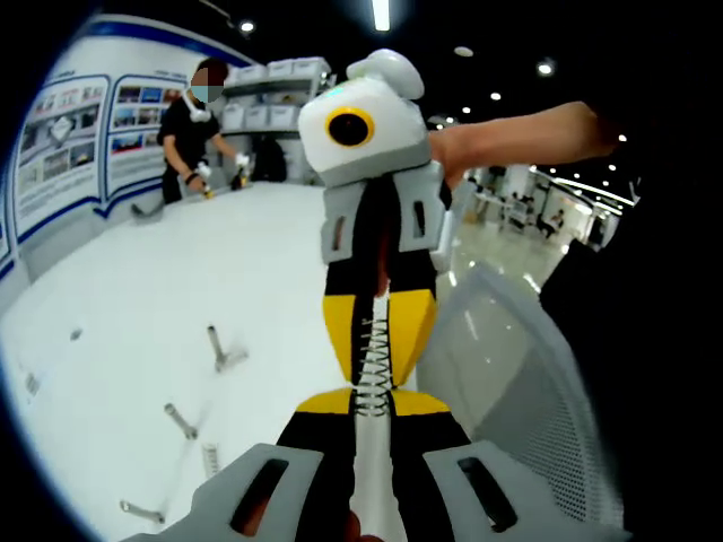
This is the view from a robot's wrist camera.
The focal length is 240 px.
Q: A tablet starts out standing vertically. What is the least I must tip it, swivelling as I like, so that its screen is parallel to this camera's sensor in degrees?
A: 27
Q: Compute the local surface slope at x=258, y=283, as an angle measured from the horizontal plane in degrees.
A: 0
